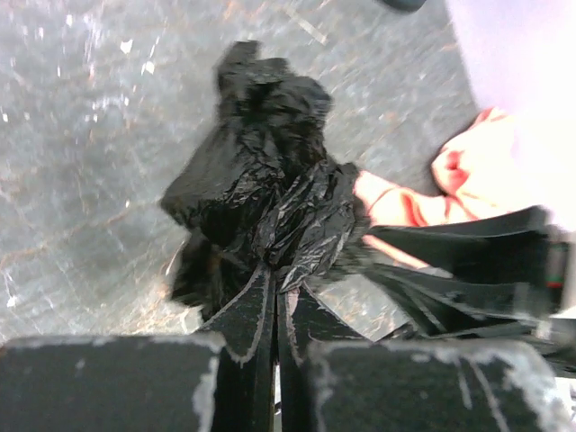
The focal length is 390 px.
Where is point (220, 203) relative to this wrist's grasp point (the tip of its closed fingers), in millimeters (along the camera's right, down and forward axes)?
(-23, -24, 6)

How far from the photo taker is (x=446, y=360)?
0.106 feet

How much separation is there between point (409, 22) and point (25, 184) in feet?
1.927

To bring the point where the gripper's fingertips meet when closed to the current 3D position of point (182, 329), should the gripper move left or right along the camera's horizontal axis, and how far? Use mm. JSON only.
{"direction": "left", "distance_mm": 85}

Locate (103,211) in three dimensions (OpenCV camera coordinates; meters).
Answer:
(-0.145, -0.004, 0.304)

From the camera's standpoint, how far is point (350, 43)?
0.520 meters

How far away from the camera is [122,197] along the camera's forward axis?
314 mm

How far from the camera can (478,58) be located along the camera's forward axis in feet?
2.333

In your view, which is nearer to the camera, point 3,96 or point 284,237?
point 284,237

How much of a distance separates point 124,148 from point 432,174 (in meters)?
0.432

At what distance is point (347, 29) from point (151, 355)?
1.847 feet

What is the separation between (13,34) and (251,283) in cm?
30.5

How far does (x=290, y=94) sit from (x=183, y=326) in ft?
0.774

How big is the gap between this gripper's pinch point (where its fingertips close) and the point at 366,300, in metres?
0.328

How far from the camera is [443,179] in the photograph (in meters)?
0.553

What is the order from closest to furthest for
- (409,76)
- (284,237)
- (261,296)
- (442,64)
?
(261,296), (284,237), (409,76), (442,64)

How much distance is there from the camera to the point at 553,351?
0.233 meters

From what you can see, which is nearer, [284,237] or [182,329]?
[284,237]

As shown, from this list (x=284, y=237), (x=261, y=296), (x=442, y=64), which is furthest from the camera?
(x=442, y=64)

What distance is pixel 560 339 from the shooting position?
22.7 cm

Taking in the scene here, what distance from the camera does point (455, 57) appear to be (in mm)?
686

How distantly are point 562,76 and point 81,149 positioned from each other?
0.706m

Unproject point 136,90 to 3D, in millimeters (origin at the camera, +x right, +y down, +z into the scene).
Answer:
(-132, -109, 336)

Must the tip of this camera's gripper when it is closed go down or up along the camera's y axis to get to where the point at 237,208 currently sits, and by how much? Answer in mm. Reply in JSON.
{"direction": "up", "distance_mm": 22}

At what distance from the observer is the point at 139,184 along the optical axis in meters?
0.324

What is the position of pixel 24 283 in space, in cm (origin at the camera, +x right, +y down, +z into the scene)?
(-18.3, 4.7, 26.5)

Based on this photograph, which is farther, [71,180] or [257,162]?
[71,180]
